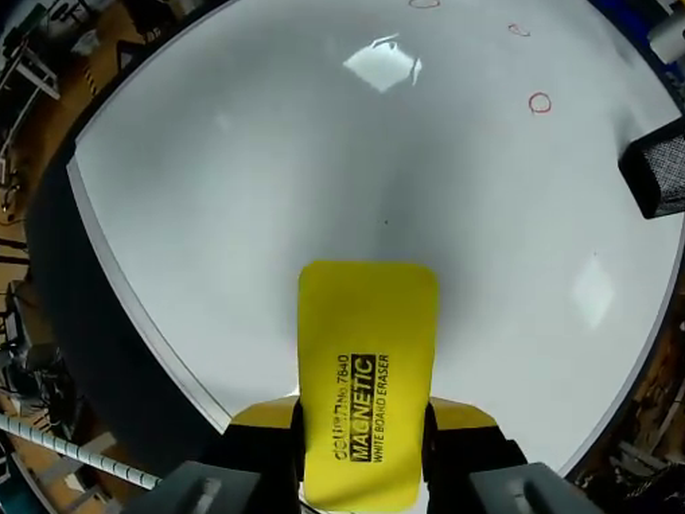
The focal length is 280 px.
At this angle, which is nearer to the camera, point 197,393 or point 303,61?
point 197,393

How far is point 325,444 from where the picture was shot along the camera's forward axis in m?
0.081

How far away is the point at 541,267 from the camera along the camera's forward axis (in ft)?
0.531

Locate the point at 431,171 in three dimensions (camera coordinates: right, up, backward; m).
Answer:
(0.056, 0.056, -0.171)

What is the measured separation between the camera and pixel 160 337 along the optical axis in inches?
6.41

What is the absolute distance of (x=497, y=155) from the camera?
0.563ft

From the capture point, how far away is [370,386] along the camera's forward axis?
0.271ft

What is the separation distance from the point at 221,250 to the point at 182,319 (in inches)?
2.11

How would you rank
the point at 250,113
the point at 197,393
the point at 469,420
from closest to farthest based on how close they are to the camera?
the point at 469,420 → the point at 197,393 → the point at 250,113

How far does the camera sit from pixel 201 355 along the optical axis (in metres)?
0.161

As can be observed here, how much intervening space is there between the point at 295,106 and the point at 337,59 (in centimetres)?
5.6

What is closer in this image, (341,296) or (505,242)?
(341,296)

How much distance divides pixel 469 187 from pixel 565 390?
0.174 m

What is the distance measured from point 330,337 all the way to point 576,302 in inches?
7.60

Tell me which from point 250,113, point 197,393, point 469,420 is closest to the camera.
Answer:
point 469,420

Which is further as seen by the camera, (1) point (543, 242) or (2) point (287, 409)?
(1) point (543, 242)

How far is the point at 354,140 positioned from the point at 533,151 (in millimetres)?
138

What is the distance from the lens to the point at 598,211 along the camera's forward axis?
0.165 m

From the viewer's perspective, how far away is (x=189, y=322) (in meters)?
0.164

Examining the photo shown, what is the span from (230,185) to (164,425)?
0.183m

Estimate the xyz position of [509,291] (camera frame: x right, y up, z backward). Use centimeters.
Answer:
(10.8, -2.1, -16.1)

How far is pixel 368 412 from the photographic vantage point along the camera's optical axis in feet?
0.268

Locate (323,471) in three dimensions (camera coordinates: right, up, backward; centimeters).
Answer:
(-0.8, -7.6, -8.0)
